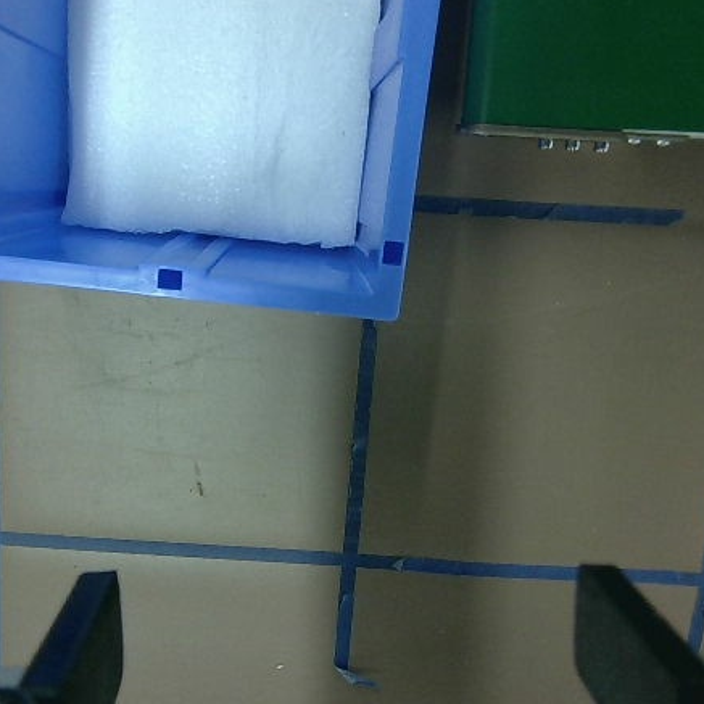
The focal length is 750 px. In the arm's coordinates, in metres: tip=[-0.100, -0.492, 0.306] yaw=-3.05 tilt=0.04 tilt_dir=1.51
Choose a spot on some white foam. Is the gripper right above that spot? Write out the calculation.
White foam: pixel (221, 44)
Where the gripper would land: (310, 338)
Error right in the image ≈ -0.046 m
Error up in the image ≈ 0.169 m
Image right, in the arm's axes = (cos(yaw), sin(yaw)) = (cos(-3.05), sin(-3.05)) = (-0.996, -0.091)
Image up, in the arm's axes = (-sin(yaw), cos(yaw)) = (0.091, -0.996)
Move = error right × image right + error up × image up = -0.046 × (-0.996, -0.091) + 0.169 × (0.091, -0.996) = (0.061, -0.164) m
New position = tip + move = (-0.100, -0.492) + (0.061, -0.164) = (-0.039, -0.656) m
Length of the move = √(0.061² + (-0.164)²) = 0.175 m
Lined up (within 0.02 m)? 0.175 ≥ 0.02, so no
